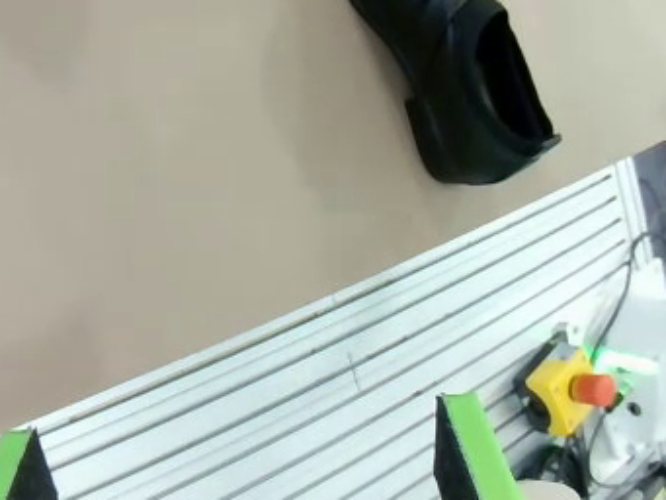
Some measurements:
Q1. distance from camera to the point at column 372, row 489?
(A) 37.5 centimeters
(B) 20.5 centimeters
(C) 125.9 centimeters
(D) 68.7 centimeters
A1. (D)

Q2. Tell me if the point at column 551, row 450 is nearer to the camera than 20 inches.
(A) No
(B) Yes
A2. (A)

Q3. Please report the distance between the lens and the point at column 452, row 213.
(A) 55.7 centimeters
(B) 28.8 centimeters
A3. (A)

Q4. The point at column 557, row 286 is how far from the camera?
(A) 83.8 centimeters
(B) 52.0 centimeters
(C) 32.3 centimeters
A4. (A)

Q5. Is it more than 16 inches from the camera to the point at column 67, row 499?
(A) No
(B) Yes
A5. (B)

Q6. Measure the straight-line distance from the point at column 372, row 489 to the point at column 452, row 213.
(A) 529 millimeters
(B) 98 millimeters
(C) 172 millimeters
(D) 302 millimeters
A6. (D)

